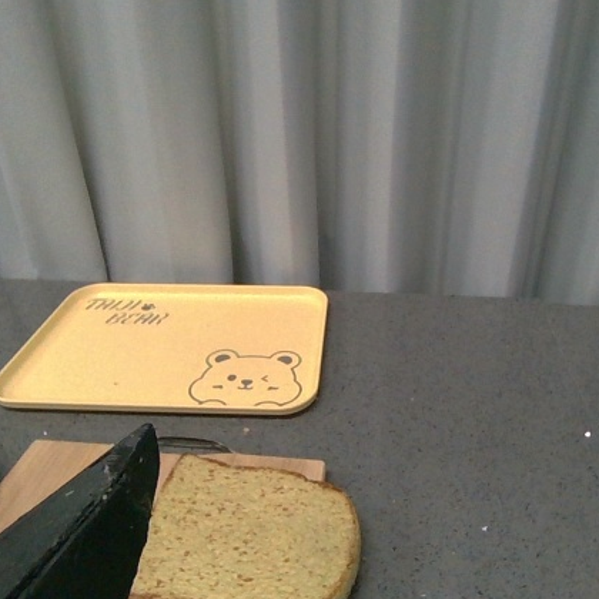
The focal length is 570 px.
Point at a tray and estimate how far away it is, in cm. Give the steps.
Pixel: (198, 348)
Edges: (24, 344), (321, 351)
Size in pixels = sqrt((321 - 24)**2 + (351 - 344)**2) = 297 px
True size ~ 31.6 cm
Depth = focal length * true size / size in pixels = 570 * 31.6 / 297 = 60.6 cm
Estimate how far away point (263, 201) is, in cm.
67.8
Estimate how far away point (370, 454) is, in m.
0.473
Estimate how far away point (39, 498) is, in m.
0.418
